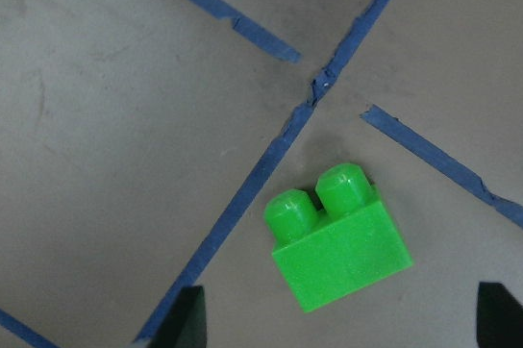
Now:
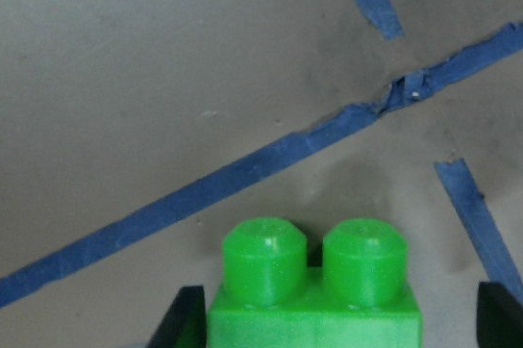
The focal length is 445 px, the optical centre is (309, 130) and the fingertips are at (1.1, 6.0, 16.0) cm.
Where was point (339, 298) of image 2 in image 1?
[335, 213]
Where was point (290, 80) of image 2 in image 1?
[256, 112]
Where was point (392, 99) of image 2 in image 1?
[316, 93]
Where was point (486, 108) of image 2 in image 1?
[370, 70]
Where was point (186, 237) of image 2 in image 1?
[248, 225]
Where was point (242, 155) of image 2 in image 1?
[253, 165]
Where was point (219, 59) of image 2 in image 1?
[213, 121]
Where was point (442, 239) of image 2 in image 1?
[387, 155]
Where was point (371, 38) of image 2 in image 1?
[287, 67]
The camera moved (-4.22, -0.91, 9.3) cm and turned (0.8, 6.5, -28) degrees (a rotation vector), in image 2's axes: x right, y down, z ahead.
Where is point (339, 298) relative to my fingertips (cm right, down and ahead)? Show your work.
Match in image 1: (335, 213)
Lens distortion: small
Without the rotation = (335, 213) rotated by (-0.8, -6.5, 28) degrees = (243, 210)
Shift in x = 243 − 339 = -96 px
Pixels from centre = 243 − 309 = -66 px
Depth = (focal length × move right − pixels from centre × move ahead) ÷ shift = (445 × (-4.22) − (-66) × 9.3) ÷ (-96) = (-1877.9 − (-613.8)) ÷ (-96) = -1264.1 ÷ (-96) = 13.2 cm
Right of the camera = (x − centre x) × depth ÷ focal length = (339 − 309) × 13.2 ÷ 445 = 0.9 cm
Down from the camera = (y − centre y) × depth ÷ focal length = (298 − 130) × 13.2 ÷ 445 = 5.0 cm
From the fingertips = (right, down, depth) − fingertips = (0.9, 5.0, 13.2) − (1.1, 6.0, 16.0) = (-0.2, -1.0, -2.8) cm
Between the fingers? maybe
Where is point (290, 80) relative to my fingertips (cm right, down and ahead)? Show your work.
Match in image 1: (256, 112)
Lens distortion: small
Without the rotation = (256, 112) rotated by (-0.8, -6.5, 28) degrees = (220, 82)
Shift in x = 220 − 290 = -70 px
Pixels from centre = 220 − 309 = -89 px
Depth = (focal length × move right − pixels from centre × move ahead) ÷ shift = (445 × (-4.22) − (-89) × 9.3) ÷ (-70) = (-1877.9 − (-827.7)) ÷ (-70) = -1050.2 ÷ (-70) = 15.0 cm
Right of the camera = (x − centre x) × depth ÷ focal length = (290 − 309) × 15.0 ÷ 445 = -0.6 cm
Down from the camera = (y − centre y) × depth ÷ focal length = (80 − 130) × 15.0 ÷ 445 = -1.7 cm
From the fingertips = (right, down, depth) − fingertips = (-0.6, -1.7, 15.0) − (1.1, 6.0, 16.0) = (-1.7, -7.7, -1.0) cm
Between the fingers? no
